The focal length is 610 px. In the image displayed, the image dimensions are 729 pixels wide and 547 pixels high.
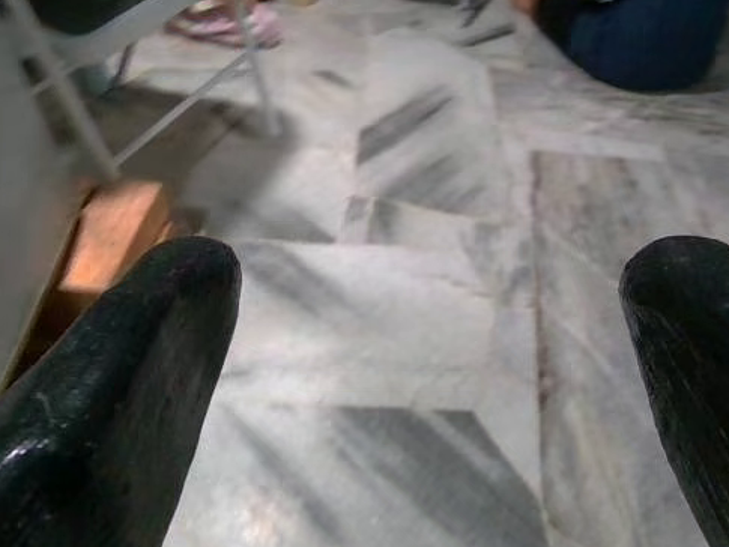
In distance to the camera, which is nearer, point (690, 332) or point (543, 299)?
point (690, 332)

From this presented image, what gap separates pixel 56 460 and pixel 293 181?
116.2cm

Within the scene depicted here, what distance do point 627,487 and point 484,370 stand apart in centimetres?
25.3

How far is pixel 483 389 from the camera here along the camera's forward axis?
36.64 inches

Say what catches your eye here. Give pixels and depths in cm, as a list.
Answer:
- marble floor [396, 320]: 99.8 cm

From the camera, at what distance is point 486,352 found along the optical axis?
0.972 meters

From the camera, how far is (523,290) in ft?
3.466

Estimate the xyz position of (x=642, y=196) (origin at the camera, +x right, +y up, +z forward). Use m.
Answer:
(0.579, 0.161, 1.237)

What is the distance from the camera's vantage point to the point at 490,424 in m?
0.898

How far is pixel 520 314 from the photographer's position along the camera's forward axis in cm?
102.3

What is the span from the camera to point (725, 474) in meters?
0.075

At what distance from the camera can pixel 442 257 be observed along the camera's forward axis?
1.091 metres

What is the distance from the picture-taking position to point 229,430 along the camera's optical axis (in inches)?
34.17

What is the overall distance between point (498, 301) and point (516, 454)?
0.269m

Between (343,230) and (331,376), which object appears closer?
(331,376)

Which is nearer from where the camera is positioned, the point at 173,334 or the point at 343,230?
the point at 173,334

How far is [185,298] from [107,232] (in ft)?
2.709

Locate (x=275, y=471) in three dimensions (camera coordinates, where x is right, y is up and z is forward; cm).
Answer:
(-11.9, -26.6, 83.7)
